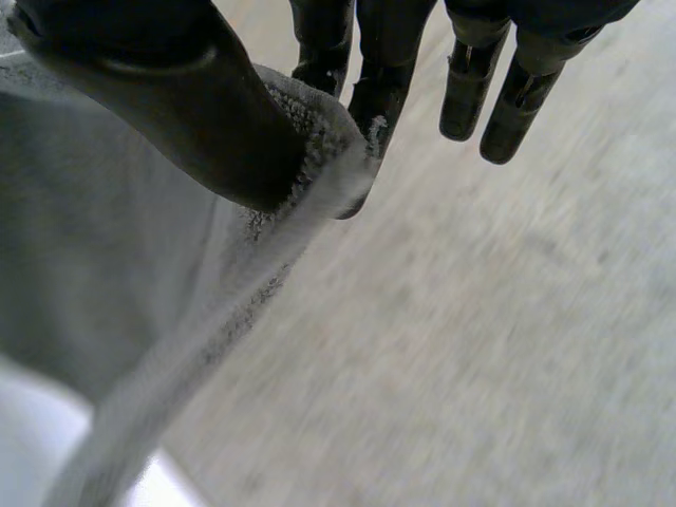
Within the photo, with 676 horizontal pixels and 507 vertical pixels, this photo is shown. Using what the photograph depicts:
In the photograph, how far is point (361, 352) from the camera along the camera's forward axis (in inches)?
22.30

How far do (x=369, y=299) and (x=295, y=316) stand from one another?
11.0 centimetres

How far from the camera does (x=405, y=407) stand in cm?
53.7

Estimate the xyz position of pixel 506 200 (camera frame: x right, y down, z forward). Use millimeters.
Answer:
(235, -68, 567)

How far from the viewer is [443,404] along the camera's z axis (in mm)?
527

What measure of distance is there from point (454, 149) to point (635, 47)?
0.916 feet

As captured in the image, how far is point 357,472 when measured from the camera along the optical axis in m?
0.532

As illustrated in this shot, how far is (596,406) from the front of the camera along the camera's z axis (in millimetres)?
486

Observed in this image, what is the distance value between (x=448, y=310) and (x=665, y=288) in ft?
0.842

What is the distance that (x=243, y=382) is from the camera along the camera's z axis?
595 millimetres

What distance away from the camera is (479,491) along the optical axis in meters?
0.494

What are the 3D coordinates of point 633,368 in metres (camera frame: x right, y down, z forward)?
(0.352, 0.139, 0.486)

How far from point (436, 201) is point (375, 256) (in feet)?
0.382

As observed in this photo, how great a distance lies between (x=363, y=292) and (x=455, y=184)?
0.658 ft

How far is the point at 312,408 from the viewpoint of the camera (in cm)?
56.5

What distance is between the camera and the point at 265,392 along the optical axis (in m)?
0.585

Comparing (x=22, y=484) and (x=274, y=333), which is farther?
(x=274, y=333)

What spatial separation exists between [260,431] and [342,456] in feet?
0.392

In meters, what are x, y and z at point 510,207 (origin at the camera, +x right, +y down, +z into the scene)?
(0.239, -0.058, 0.564)

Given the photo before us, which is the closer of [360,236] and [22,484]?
[22,484]
